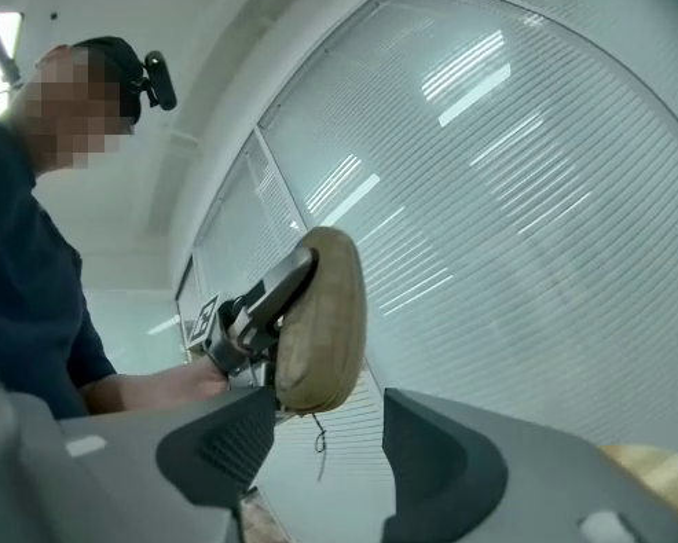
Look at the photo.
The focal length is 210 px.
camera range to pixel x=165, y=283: 216 centimetres
